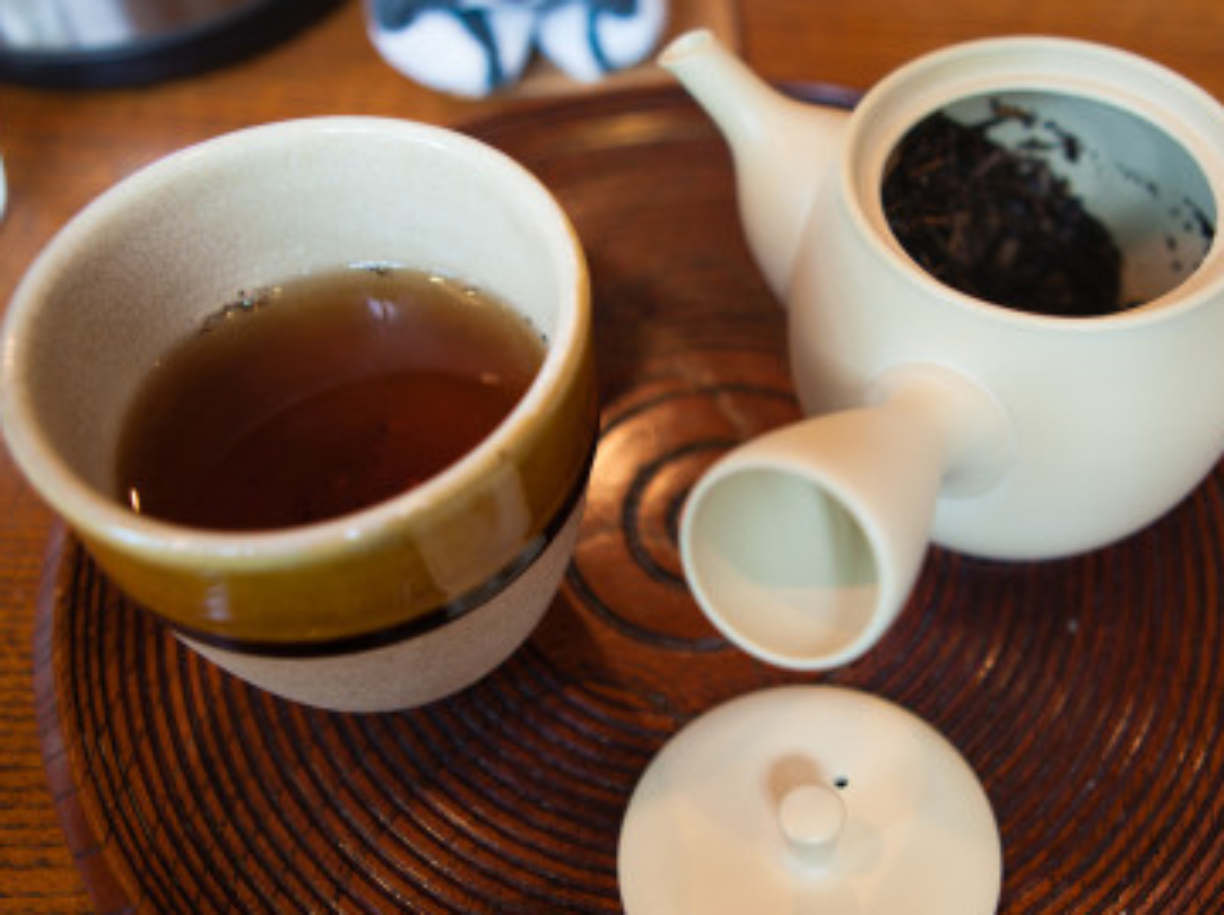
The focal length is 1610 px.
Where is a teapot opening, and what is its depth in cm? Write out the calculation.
Pixel: (1049, 205)
Edge pixels: (879, 177), (1215, 228)
Apparent span = √((1215 − 879)² + (228 − 177)²) = 340 px
Actual span ≈ 6.2 cm
Depth = focal length × actual span ÷ apparent span = 1610 × 6.2 ÷ 340 = 29.4 cm
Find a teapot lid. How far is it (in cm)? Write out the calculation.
Pixel: (808, 865)
Edge pixels: (618, 852), (998, 879)
Apparent span = √((998 − 618)² + (879 − 852)²) = 381 px
Actual span ≈ 6.2 cm
Depth = focal length × actual span ÷ apparent span = 1610 × 6.2 ÷ 381 = 26.2 cm
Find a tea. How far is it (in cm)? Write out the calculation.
Pixel: (323, 398)
Edge pixels: (116, 469), (534, 330)
Apparent span = √((534 − 116)² + (469 − 330)²) = 441 px
Actual span ≈ 7.8 cm
Depth = focal length × actual span ÷ apparent span = 1610 × 7.8 ÷ 441 = 28.5 cm
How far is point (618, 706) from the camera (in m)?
0.291
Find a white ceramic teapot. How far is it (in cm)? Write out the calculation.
Pixel: (961, 357)
Edge pixels: (710, 615), (1198, 93)
Apparent span = √((1198 − 710)² + (615 − 93)²) = 715 px
Actual span ≈ 11.7 cm
Depth = focal length × actual span ÷ apparent span = 1610 × 11.7 ÷ 715 = 26.3 cm
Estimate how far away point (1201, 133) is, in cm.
27.6
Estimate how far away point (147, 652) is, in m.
0.290
